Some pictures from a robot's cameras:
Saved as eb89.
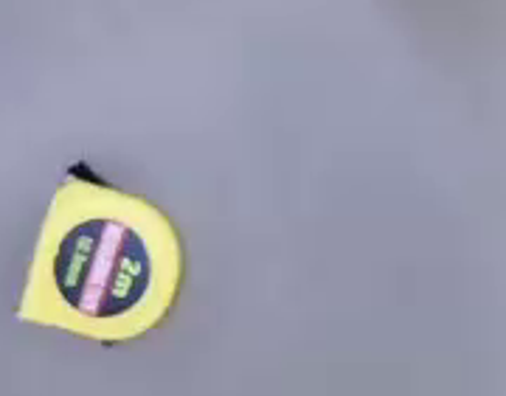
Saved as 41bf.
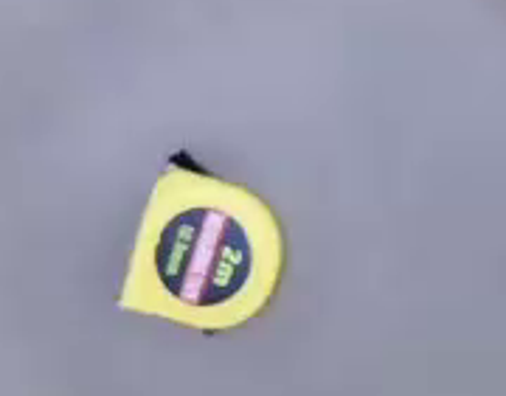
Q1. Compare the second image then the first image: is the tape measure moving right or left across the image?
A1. left

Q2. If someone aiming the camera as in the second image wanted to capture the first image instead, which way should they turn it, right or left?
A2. right

